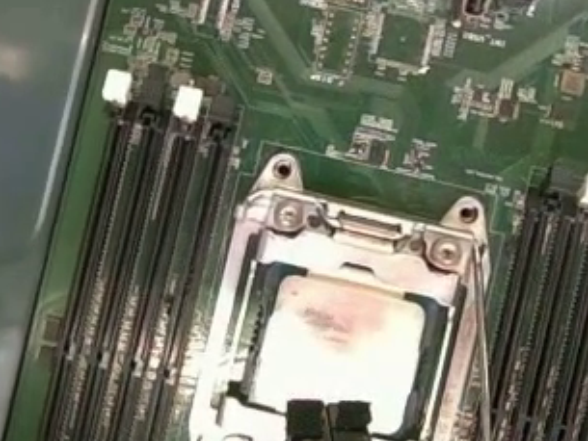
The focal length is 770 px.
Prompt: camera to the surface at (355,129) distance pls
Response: 22.5 centimeters.

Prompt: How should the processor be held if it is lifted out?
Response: Gently, by its edges.

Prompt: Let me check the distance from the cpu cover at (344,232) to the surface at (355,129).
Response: 3.0 centimeters.

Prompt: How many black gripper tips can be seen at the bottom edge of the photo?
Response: There are two black gripper tips.

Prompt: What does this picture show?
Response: It shows a green circuit board with a processor in a metal socket frame and long dark slots on both sides.

